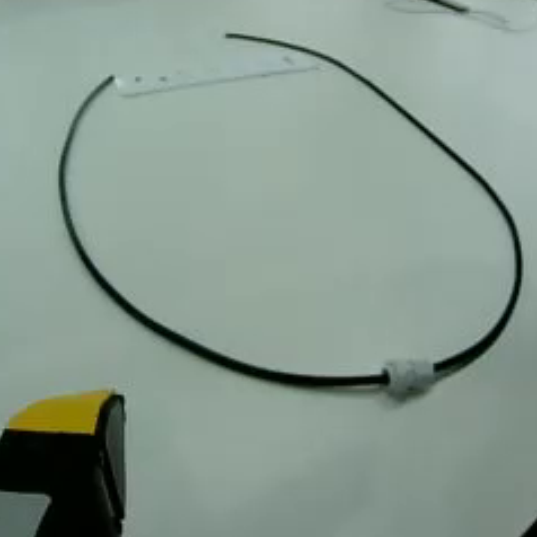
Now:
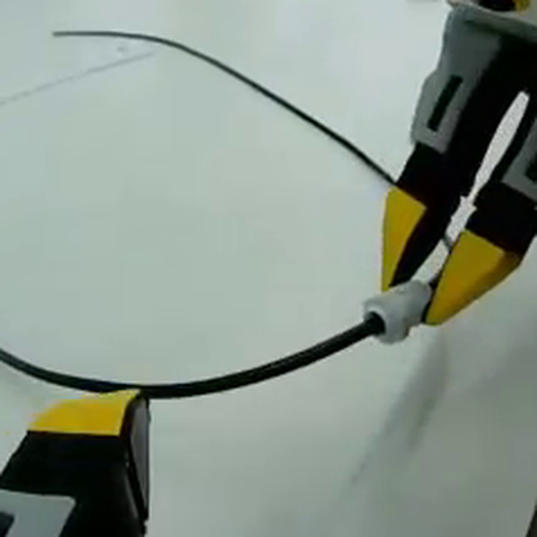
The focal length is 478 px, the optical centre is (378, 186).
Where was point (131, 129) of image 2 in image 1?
[287, 135]
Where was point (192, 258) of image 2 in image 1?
[317, 253]
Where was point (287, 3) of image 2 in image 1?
[454, 39]
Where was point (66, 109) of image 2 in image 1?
[231, 106]
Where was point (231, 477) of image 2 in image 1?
[295, 428]
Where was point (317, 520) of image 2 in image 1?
[351, 481]
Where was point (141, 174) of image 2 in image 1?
[288, 175]
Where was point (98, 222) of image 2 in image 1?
[243, 207]
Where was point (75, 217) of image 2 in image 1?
[224, 199]
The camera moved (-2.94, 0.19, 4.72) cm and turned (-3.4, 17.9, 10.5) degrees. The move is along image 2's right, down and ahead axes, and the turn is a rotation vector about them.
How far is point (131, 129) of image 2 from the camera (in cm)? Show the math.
Match in image 1: (287, 135)
Lens distortion: too large to triangulate
Depth by eye ≈ 41.2 cm
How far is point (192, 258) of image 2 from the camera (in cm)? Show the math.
Match in image 1: (317, 253)
Lens distortion: too large to triangulate
Depth by eye ≈ 30.5 cm
